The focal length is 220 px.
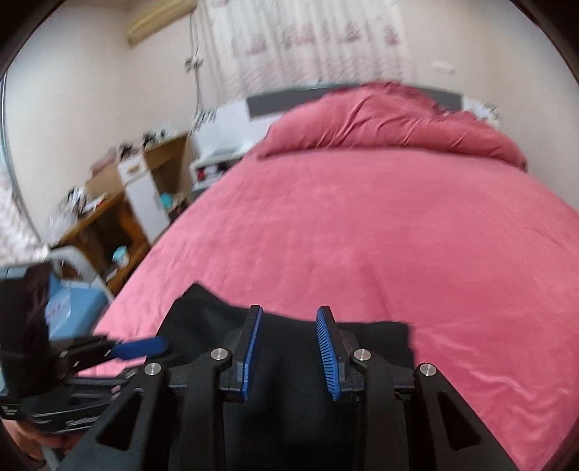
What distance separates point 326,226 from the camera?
423 mm

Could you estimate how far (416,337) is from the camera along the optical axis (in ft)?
0.70

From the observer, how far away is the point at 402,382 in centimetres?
6.1

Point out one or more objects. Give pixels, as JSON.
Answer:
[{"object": "pants", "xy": [289, 337]}]

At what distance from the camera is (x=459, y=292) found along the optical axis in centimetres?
24.0

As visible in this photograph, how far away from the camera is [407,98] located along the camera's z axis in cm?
112.9

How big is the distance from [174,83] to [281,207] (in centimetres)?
207.5

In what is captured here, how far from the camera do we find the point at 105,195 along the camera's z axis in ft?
3.55

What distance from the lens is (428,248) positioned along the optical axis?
322 millimetres

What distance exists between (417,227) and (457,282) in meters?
0.15

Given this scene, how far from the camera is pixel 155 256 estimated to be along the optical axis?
47.0 cm

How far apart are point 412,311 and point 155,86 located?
2593 mm

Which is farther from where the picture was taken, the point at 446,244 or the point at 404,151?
the point at 404,151

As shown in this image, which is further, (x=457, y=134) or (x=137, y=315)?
(x=457, y=134)

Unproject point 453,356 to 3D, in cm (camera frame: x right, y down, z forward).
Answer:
(18.5, 11.6, 18.0)

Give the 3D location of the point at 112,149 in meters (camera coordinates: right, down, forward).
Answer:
(-1.381, -0.814, 1.206)

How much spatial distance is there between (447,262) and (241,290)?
0.33m

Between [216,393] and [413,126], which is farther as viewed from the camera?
[413,126]
